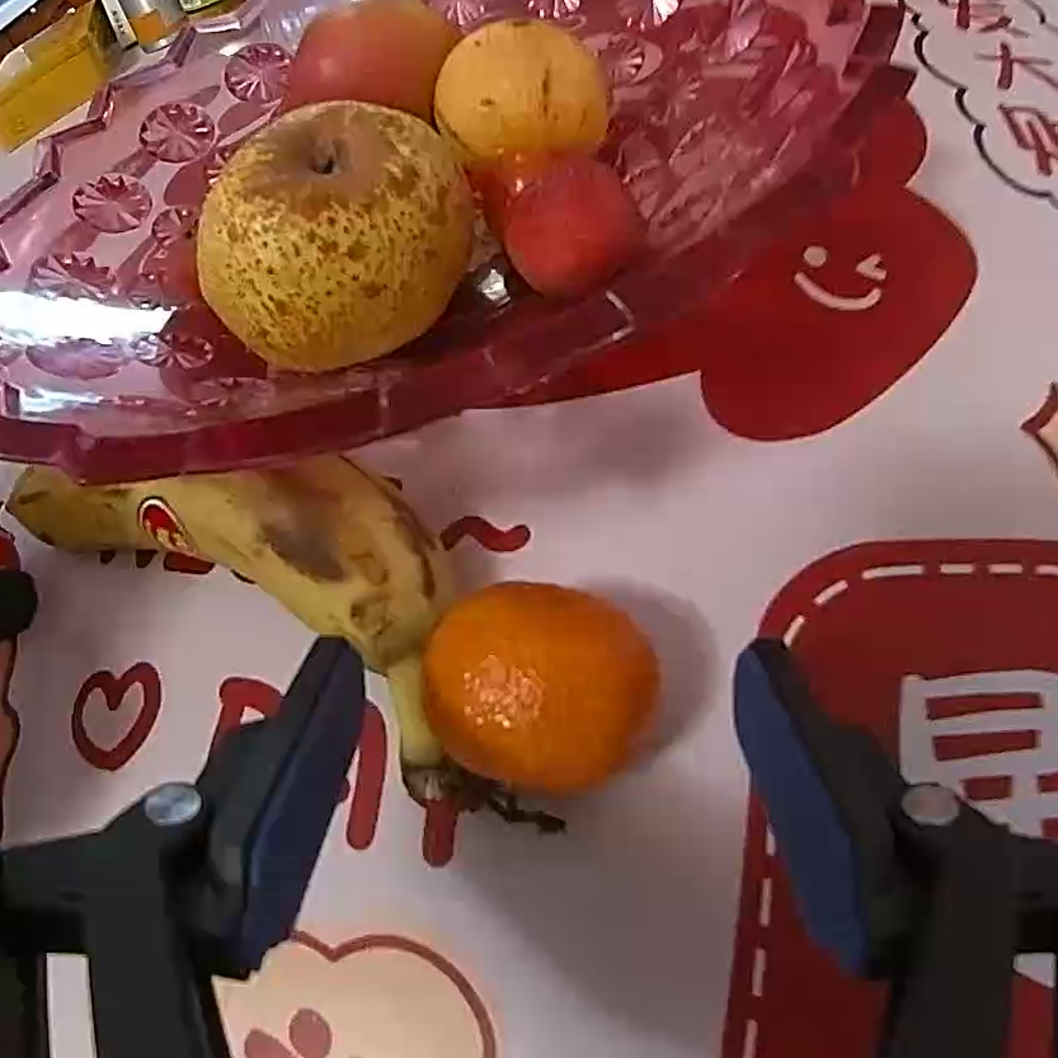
camera to the yellow fruit located at x=337, y=226 distance pls

About 6 in.

I'd like the distance from the camera to the tangerine.

About 5 in.

is the tangerine over 0.8 in wide
(yes/no)

Yes.

Tell me the distance between the camera and the small red fruit located at x=569, y=226.

About 7 in.

